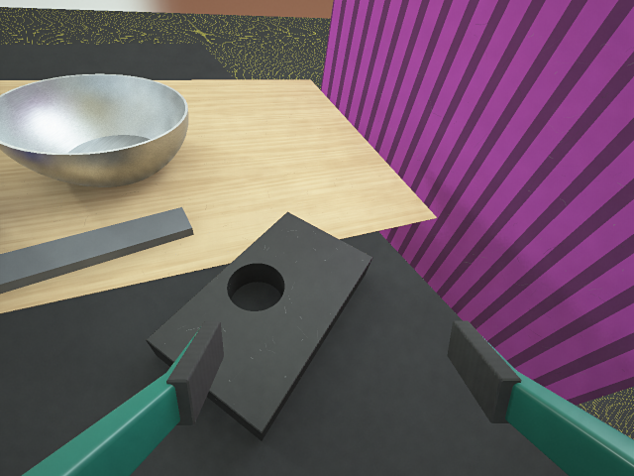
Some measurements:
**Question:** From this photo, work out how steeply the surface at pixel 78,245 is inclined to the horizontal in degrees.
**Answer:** 0°

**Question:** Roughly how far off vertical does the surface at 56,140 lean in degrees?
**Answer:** 43°

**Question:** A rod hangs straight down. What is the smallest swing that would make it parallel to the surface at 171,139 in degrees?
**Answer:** 9°

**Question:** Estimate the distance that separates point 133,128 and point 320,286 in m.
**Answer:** 0.294m

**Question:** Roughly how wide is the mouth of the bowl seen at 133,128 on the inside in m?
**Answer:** 0.150m

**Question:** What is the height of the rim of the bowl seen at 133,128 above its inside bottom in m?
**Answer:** 0.052m

